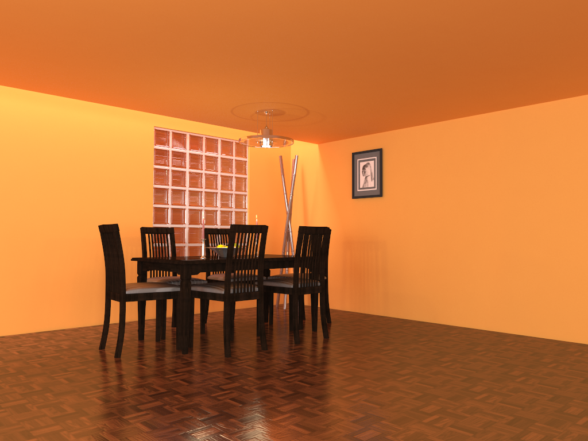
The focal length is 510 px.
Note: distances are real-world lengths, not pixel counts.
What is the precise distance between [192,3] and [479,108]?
2.54 m

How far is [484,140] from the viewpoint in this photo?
4.05 m

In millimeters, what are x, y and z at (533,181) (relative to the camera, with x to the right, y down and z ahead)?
(1773, -291, 3765)

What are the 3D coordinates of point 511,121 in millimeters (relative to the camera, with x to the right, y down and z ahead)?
(1664, -758, 3898)

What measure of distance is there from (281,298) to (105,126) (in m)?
2.55

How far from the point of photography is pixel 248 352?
10.4 feet

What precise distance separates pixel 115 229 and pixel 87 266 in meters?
1.26

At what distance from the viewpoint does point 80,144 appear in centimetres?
411

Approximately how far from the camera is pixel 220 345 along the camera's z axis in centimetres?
340

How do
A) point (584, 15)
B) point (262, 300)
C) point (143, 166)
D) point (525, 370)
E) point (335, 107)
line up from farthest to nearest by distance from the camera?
point (143, 166) → point (335, 107) → point (262, 300) → point (525, 370) → point (584, 15)

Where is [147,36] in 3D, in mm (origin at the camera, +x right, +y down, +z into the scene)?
(-728, -913, 2526)

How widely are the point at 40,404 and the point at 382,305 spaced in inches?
125

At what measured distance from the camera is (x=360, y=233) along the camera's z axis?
494 cm

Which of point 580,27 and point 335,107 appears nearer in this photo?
point 580,27

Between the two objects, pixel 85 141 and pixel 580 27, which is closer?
pixel 580 27

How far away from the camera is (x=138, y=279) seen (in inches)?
140

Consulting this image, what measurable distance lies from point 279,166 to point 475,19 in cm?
343

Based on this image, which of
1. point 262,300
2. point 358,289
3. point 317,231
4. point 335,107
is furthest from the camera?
point 358,289

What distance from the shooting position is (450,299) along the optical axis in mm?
4229

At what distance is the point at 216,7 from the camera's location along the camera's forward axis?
2.21m

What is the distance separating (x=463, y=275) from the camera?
415 cm

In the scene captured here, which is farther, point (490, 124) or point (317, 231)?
point (490, 124)

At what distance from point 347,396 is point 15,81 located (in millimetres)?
2809
